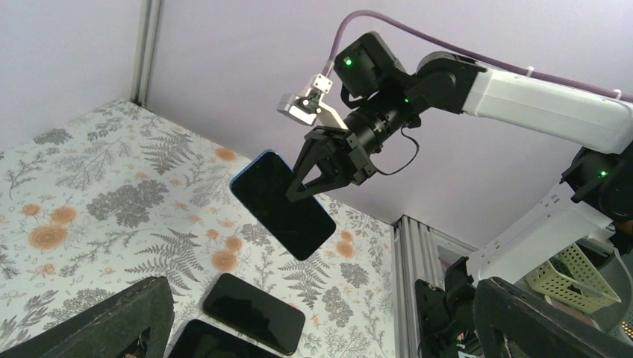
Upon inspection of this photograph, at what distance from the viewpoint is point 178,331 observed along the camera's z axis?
0.414m

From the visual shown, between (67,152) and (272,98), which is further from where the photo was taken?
(272,98)

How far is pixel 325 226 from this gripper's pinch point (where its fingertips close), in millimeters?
331

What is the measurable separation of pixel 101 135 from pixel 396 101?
55.8cm

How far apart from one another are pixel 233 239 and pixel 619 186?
1.759ft

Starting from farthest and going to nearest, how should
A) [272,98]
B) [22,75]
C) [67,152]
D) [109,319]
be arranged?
1. [272,98]
2. [67,152]
3. [22,75]
4. [109,319]

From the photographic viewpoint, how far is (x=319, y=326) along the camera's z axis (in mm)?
507

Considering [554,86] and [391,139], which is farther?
[391,139]

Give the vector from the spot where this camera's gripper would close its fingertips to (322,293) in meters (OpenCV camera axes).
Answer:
(0.007, 0.165, 0.464)

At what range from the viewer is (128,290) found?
79 millimetres

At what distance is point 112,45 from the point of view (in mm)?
625

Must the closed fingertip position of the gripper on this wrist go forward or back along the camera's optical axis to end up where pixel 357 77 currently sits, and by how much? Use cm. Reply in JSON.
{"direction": "forward", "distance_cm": 30.2}

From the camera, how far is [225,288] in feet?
1.569

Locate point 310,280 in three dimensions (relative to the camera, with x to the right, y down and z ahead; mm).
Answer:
(-12, 181, 568)

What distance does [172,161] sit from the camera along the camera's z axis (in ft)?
2.122

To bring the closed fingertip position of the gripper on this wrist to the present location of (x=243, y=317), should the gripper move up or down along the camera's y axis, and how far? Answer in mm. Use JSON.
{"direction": "down", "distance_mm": 163}

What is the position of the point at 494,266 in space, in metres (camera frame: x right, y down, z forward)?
(0.269, 0.135, 0.489)

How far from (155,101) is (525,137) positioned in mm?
863

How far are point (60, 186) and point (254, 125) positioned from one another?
40.2 centimetres

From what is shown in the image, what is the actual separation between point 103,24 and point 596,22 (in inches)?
35.01

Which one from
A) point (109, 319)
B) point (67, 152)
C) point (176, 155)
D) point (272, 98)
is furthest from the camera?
point (272, 98)

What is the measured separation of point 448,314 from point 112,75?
31.41 inches

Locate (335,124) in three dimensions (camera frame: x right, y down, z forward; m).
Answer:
(0.021, -0.063, 0.384)

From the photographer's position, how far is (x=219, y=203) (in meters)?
0.616

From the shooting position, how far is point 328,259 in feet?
2.044

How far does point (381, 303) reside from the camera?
59.6 cm

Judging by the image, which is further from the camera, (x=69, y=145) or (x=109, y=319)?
(x=69, y=145)
